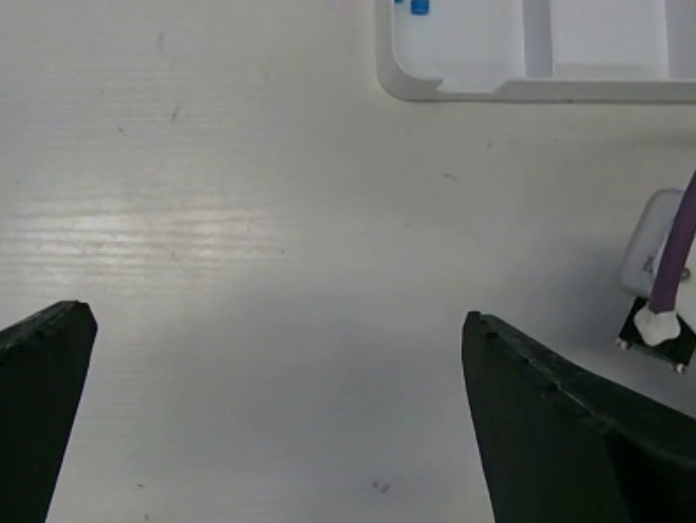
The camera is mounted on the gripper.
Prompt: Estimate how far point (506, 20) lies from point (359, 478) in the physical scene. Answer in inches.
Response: about 9.8in

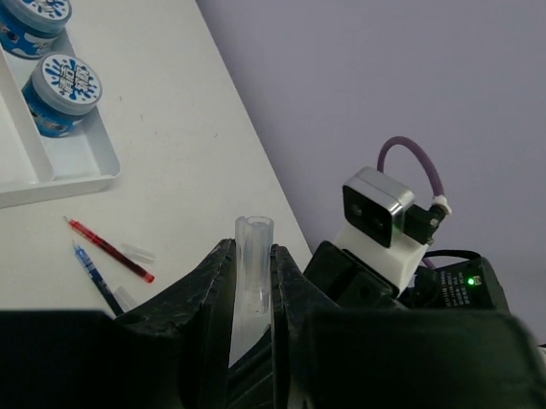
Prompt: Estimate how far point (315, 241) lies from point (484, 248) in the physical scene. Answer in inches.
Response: about 12.1in

